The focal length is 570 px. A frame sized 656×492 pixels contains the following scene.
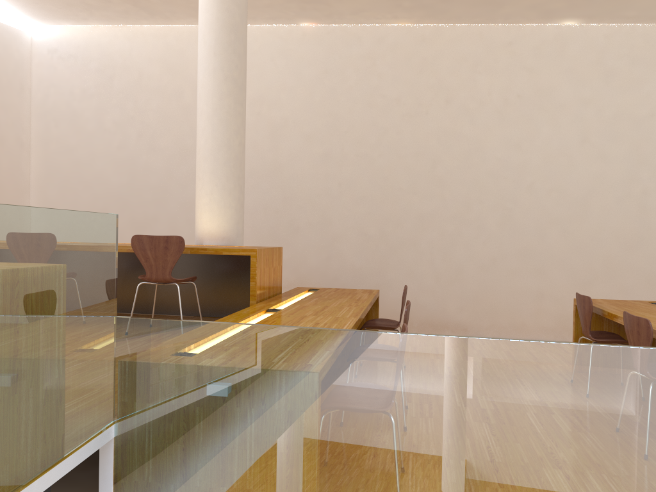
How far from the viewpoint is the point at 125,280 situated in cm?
493

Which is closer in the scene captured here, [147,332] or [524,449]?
[524,449]

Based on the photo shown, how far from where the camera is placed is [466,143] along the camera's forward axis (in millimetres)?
6226

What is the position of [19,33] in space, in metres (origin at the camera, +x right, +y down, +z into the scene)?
(-3.69, -2.54, 6.80)

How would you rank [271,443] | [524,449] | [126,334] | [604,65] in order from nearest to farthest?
[524,449] < [271,443] < [126,334] < [604,65]

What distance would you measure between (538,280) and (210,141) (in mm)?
3735

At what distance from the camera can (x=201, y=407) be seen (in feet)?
6.58

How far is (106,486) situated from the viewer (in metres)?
2.10

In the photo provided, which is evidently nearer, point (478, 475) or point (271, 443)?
point (478, 475)

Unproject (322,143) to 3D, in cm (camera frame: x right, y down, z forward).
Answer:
(-6, -116, 647)

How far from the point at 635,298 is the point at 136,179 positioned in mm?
5763

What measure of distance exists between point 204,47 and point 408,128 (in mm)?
2463

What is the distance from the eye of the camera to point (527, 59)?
611cm

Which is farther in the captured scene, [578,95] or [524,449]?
[578,95]

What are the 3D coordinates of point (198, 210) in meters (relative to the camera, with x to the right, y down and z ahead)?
(-1.12, -0.31, 4.92)

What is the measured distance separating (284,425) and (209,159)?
334cm

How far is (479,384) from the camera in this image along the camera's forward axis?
1.78 meters

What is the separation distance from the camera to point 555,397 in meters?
1.73

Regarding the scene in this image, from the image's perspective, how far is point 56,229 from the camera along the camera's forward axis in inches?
66.7

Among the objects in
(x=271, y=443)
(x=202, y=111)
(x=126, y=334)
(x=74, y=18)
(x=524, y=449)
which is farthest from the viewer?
(x=74, y=18)

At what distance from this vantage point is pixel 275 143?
6557mm

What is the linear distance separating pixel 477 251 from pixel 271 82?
3.02 m

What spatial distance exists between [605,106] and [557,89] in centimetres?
52
